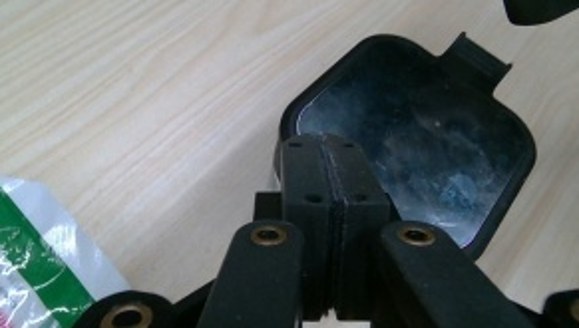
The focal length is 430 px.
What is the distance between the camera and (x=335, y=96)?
142 millimetres

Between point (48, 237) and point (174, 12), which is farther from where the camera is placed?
point (174, 12)

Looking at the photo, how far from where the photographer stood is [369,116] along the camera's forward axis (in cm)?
14.1

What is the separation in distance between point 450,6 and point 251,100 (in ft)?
0.58

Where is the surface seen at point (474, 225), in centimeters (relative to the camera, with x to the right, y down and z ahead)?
(5.5, 1.8, 12.8)

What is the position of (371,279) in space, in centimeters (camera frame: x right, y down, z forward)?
(1.5, 2.2, 8.1)

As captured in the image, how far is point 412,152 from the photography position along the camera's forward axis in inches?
5.39

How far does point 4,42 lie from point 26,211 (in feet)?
0.47

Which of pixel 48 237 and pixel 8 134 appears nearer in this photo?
pixel 48 237

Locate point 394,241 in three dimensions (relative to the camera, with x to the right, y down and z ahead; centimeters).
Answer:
(1.8, 1.3, 7.4)

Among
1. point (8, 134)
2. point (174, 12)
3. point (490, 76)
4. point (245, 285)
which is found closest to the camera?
point (245, 285)

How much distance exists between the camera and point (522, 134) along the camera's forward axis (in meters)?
0.15

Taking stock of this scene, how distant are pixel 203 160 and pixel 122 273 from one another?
68 millimetres

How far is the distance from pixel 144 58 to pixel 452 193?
0.623ft

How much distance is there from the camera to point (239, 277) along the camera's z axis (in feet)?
0.21

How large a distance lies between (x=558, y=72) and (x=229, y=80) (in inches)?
9.12

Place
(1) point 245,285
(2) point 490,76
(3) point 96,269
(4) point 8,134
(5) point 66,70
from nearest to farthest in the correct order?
(1) point 245,285 → (3) point 96,269 → (2) point 490,76 → (4) point 8,134 → (5) point 66,70

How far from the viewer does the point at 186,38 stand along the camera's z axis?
26.1 cm

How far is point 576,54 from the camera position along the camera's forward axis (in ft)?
1.04

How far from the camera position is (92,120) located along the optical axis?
22.3cm

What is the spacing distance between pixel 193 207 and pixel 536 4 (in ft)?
0.53

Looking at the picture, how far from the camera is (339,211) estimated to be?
0.08 m
